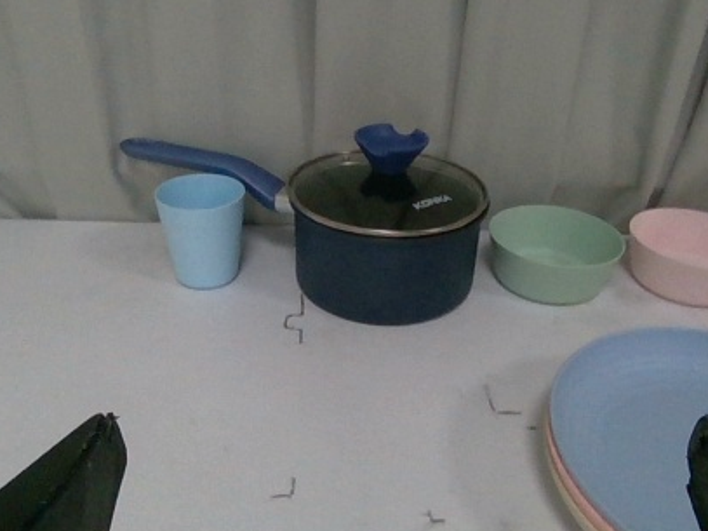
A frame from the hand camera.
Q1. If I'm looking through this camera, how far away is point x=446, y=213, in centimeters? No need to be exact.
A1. 55cm

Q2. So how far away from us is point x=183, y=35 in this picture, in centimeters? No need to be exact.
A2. 58cm

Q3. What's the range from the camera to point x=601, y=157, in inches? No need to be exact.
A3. 27in

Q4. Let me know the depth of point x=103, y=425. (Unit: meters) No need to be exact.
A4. 0.09m

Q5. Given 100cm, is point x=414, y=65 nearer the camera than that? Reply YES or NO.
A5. YES

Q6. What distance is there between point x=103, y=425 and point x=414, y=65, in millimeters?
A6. 566mm

